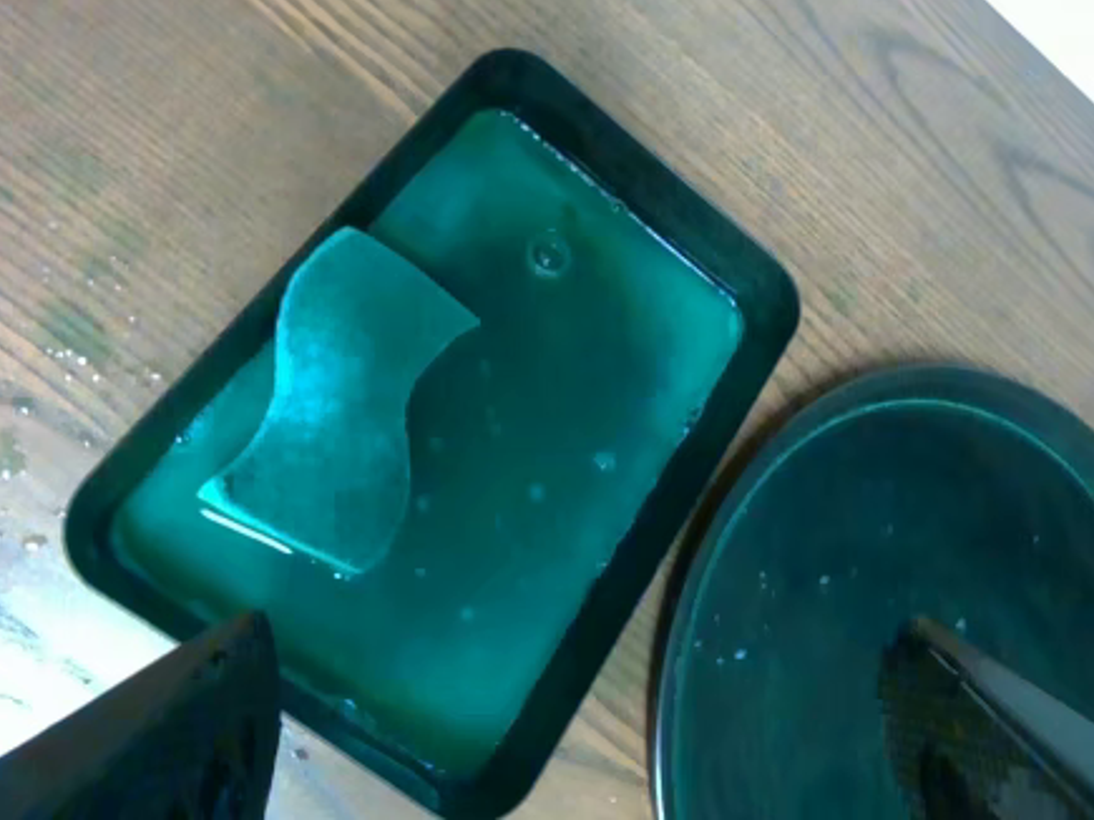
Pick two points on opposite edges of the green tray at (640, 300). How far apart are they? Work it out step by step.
True size ≈ 19.1 cm
Edges: (264, 288), (662, 553)
Apparent size = √((662 - 264)² + (553 - 288)²) = 478 px
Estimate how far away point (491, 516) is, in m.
0.344
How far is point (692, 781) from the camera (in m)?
0.348
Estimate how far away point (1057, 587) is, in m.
0.446
